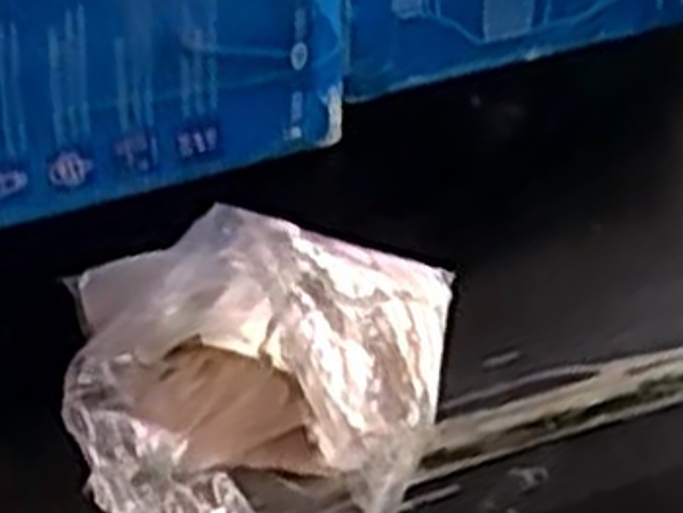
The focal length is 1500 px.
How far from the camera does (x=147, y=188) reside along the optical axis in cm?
73.9

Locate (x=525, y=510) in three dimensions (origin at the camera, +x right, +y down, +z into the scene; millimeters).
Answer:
(72, 100, 607)

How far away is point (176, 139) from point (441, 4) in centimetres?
16.3

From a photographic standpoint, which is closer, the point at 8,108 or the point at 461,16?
the point at 8,108

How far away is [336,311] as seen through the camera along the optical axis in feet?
2.01

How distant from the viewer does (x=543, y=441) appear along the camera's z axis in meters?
0.63

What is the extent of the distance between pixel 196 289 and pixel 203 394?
0.04 m

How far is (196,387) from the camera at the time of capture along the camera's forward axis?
0.61 meters

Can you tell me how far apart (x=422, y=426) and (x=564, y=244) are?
1.147 ft

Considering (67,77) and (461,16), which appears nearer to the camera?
(67,77)

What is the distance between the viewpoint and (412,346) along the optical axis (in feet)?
2.04

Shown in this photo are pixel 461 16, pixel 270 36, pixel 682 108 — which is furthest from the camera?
pixel 682 108

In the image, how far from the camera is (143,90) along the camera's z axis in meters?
0.71

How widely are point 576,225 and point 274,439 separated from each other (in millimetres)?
361

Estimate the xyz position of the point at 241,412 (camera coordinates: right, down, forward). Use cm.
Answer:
(-4.1, 6.3, 60.9)

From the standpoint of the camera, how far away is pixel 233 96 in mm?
738

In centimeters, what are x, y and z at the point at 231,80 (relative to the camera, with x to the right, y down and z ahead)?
(-5.4, -8.6, 73.2)

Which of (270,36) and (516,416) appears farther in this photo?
(270,36)

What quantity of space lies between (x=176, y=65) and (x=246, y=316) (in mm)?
154

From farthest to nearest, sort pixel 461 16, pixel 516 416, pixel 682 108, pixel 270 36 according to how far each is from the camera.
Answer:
pixel 682 108 > pixel 461 16 > pixel 270 36 > pixel 516 416

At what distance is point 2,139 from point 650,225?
0.43 m

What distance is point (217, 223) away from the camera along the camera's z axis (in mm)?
622

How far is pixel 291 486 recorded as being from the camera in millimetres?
608
